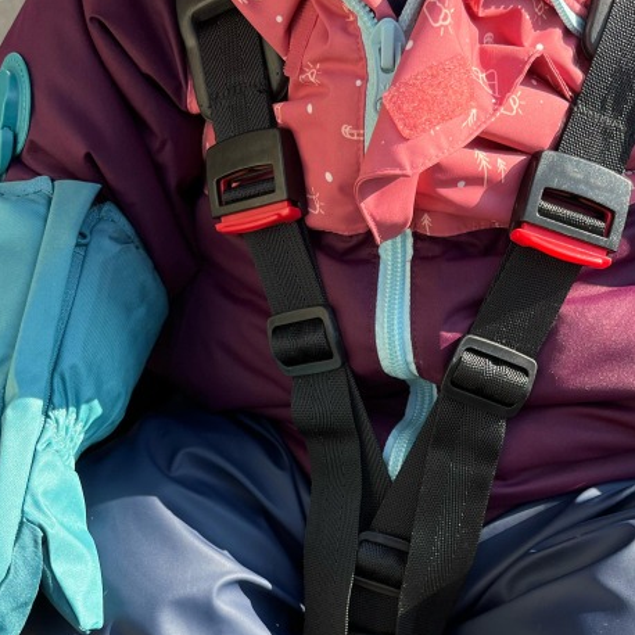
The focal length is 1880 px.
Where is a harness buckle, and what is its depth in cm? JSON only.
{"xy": [571, 210], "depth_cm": 75.9}
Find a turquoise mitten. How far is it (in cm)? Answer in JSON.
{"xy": [20, 411], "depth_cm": 75.0}
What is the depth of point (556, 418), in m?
0.797
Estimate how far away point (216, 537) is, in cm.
79.3
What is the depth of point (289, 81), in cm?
77.9
